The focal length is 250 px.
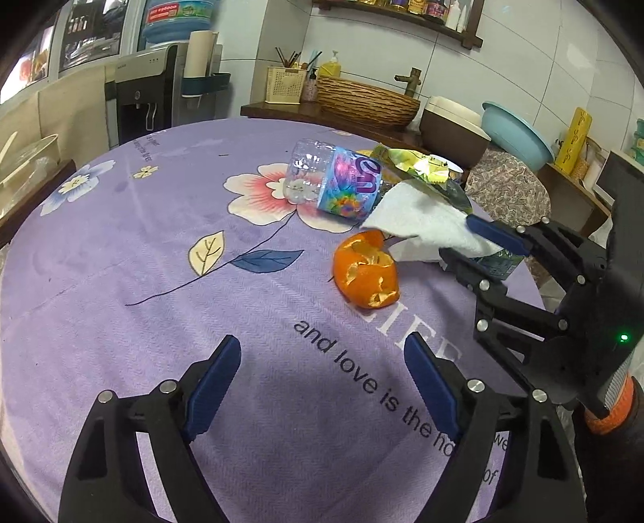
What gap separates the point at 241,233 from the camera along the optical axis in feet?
0.69

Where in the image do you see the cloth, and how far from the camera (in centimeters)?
(121, 250), 16.4 centimeters

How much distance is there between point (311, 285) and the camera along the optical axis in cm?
18.5

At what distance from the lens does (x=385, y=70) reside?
81.2 centimetres

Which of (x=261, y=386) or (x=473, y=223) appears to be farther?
(x=473, y=223)

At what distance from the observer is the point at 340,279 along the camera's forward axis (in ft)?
0.59

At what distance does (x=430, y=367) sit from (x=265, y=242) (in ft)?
0.54

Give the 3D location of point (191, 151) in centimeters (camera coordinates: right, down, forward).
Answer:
(-21.2, -19.2, 32.4)

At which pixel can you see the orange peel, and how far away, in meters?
(366, 274), 0.170 meters

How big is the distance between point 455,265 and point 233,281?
0.531 feet

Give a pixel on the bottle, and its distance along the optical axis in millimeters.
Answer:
(334, 185), 206 millimeters

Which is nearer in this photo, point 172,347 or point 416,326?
point 172,347

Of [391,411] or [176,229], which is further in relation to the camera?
[176,229]

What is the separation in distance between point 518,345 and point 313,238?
0.605 feet

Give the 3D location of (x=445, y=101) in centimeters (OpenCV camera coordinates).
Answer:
(34.8, -47.7, 51.4)

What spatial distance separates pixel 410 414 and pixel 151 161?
432 millimetres

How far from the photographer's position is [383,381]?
0.464 ft

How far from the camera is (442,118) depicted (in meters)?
0.54

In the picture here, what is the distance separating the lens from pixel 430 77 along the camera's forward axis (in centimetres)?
77.0

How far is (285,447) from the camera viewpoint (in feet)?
0.34
